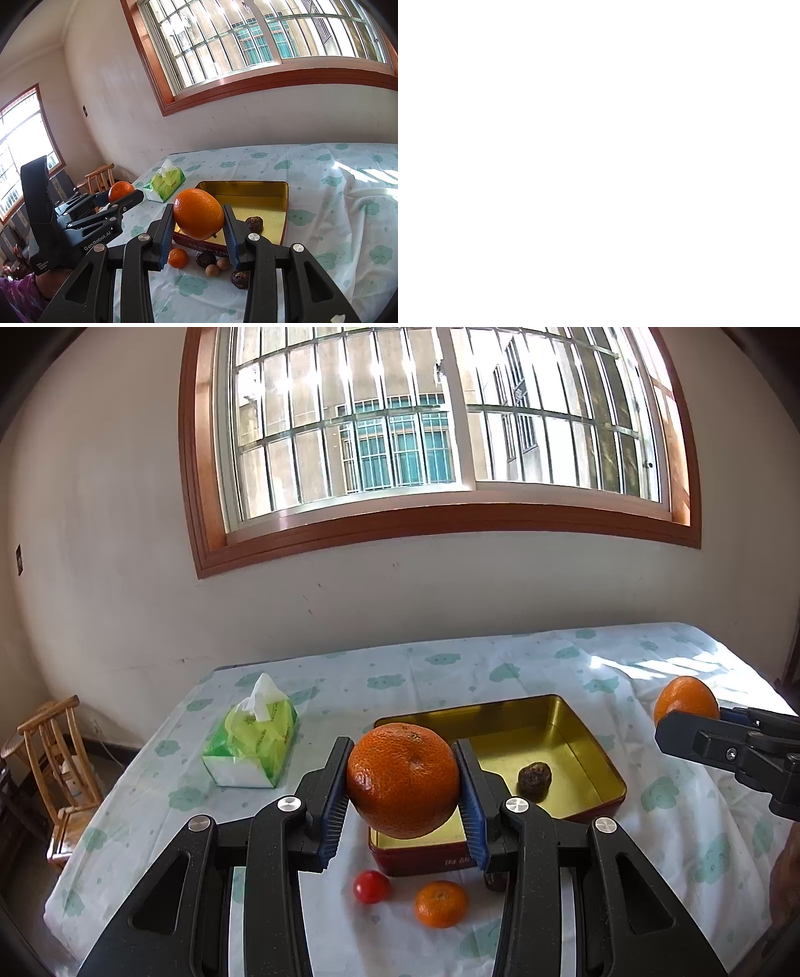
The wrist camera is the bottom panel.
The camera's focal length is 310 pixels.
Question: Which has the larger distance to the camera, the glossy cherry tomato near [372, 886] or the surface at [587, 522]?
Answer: surface at [587, 522]

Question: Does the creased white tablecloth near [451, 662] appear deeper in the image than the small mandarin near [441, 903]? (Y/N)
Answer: Y

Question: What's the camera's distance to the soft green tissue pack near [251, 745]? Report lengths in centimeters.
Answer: 32.4

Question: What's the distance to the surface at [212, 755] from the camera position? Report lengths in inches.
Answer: 12.3

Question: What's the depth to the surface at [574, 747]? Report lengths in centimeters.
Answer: 31.4

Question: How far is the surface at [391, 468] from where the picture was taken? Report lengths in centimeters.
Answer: 77.5

